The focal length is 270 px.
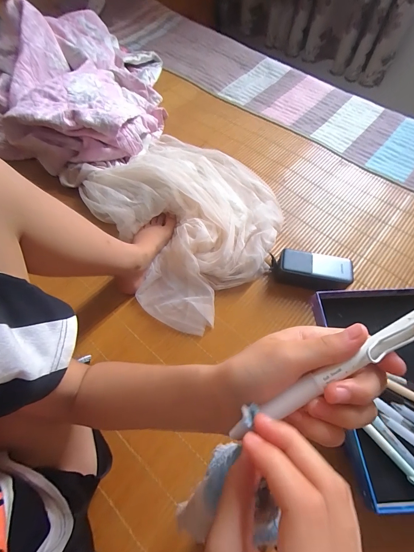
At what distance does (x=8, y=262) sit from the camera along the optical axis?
8.99 inches

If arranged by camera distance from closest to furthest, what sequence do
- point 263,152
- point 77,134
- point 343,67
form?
point 77,134, point 263,152, point 343,67

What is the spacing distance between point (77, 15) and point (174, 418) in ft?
4.55

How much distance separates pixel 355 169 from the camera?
686 mm

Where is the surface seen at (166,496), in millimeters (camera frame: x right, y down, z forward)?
(-55, 300, 368)

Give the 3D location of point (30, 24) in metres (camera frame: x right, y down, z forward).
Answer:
(-0.516, -0.735, 0.789)

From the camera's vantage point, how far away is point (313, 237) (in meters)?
0.58

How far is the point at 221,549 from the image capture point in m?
0.11

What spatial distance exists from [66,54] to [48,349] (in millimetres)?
1045

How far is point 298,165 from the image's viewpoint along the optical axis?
690 mm

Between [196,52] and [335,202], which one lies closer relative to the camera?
[335,202]

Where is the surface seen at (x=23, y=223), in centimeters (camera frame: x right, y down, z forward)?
(-15.5, -4.4, 22.8)

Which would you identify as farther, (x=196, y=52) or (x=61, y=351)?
(x=196, y=52)

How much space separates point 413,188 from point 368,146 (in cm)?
17.7

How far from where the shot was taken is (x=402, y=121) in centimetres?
76.4

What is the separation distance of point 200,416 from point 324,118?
0.90 metres

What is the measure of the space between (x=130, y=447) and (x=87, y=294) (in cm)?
27.7

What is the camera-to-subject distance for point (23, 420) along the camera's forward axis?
0.817 ft

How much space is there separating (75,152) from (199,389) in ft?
2.24

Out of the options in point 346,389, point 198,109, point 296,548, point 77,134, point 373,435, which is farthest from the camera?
point 198,109

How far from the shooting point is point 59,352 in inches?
8.77

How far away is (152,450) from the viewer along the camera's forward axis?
395 mm

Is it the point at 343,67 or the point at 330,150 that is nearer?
the point at 330,150
